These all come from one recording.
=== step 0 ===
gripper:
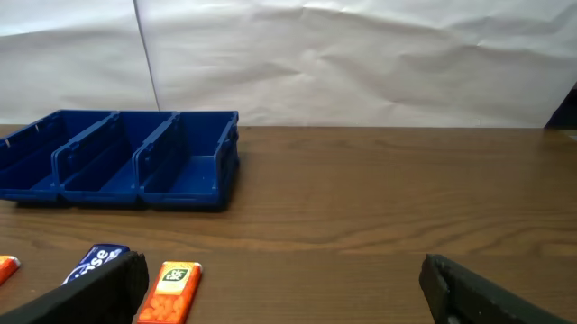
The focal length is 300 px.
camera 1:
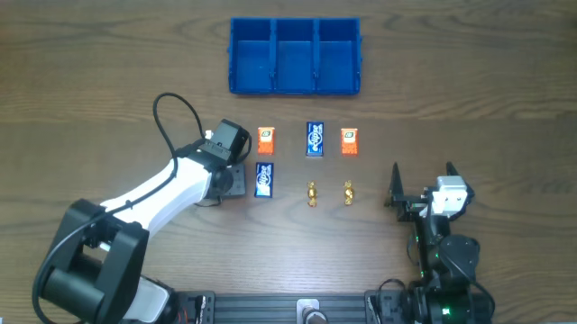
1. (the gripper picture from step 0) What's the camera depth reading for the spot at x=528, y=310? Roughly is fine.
6 centimetres
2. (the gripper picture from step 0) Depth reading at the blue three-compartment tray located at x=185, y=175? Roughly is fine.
45 centimetres
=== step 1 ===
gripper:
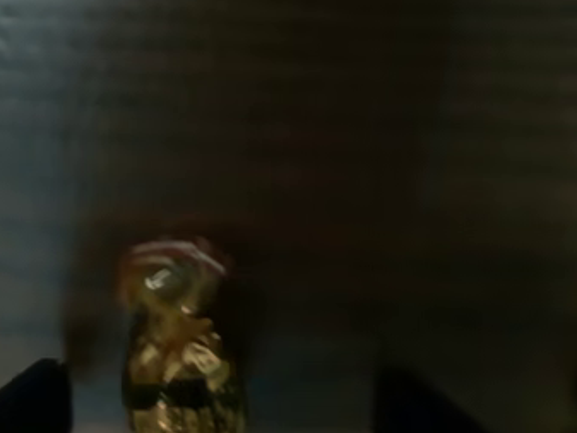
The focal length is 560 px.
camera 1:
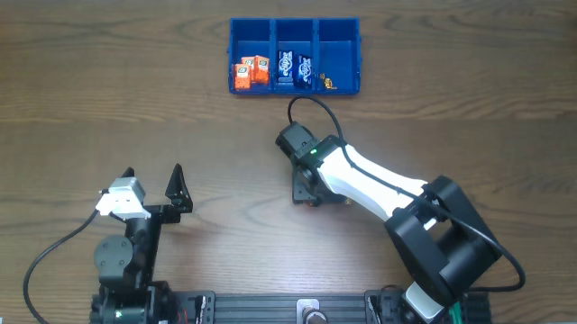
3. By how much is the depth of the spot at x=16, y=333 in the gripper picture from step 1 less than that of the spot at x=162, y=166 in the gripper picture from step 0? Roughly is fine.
31 centimetres
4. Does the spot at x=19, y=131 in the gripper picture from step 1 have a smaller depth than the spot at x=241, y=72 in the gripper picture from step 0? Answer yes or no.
yes
